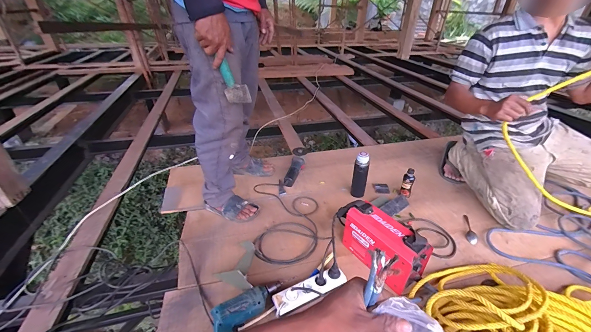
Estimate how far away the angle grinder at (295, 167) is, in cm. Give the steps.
Endpoints: (301, 147), (289, 187)
Real size ≈ 22.3 cm
Apparent size = √((301 - 289)² + (187 - 147)²) = 42 px
Focal length ≈ 270 px
Distance from the camera = focal length · real size / apparent size = 270 · 22.3 / 42 = 143.4 cm
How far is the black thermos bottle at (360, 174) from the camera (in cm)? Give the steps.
Endpoints: (364, 151), (356, 197)
Real size ≈ 21.5 cm
Apparent size = √((364 - 356)² + (197 - 151)²) = 47 px
Distance from the camera = focal length · real size / apparent size = 270 · 21.5 / 47 = 123.5 cm
